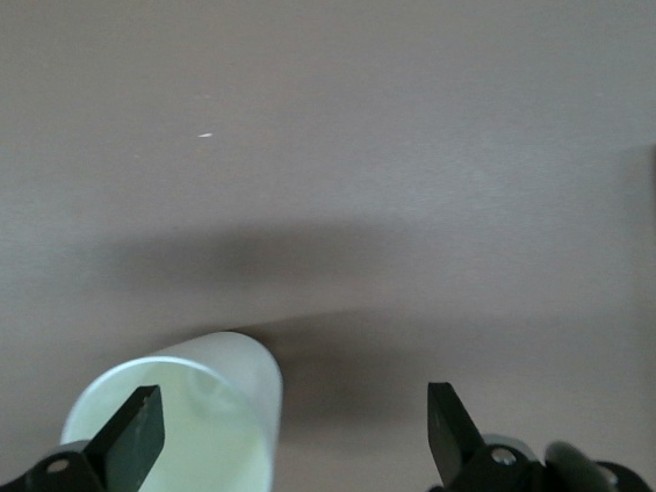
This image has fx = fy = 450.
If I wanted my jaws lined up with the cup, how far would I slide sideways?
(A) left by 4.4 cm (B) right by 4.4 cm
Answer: A
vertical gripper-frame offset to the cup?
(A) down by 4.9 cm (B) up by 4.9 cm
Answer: A
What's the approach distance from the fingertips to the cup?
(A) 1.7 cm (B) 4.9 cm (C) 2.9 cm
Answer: B
